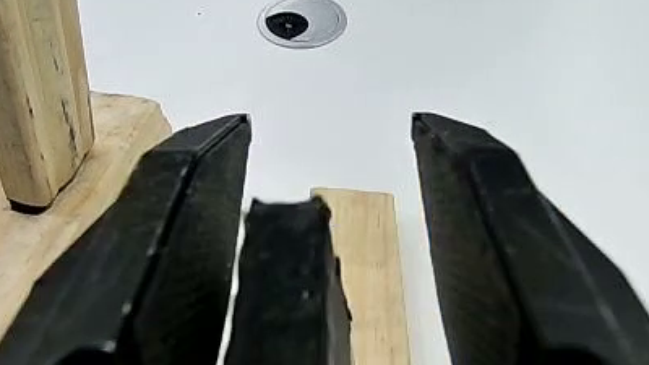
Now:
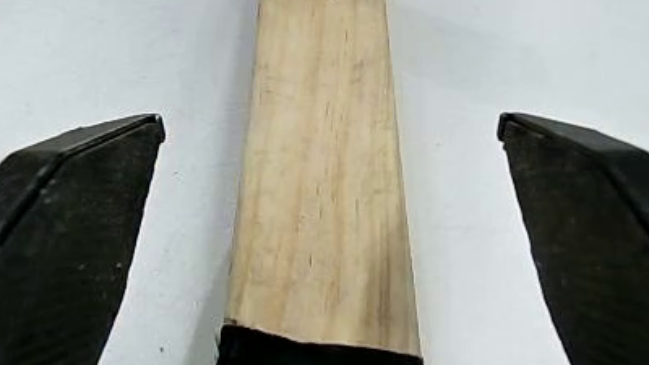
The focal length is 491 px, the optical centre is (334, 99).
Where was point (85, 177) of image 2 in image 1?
on the gripper
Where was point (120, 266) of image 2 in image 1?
on the gripper
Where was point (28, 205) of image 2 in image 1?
on the gripper
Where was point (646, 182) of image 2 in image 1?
on the gripper
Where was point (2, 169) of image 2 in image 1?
on the gripper
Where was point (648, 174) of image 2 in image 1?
on the gripper
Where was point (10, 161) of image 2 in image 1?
on the gripper
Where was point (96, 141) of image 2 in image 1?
on the gripper
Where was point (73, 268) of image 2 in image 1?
on the gripper
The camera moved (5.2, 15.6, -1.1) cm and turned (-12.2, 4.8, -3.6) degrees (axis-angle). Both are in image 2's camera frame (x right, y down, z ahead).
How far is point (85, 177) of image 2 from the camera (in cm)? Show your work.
In image 1: it moves with the camera, so can't triangulate
Depth by eye ≈ 7.1 cm
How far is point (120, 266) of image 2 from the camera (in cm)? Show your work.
In image 1: it moves with the camera, so can't triangulate
Depth by eye ≈ 9.0 cm
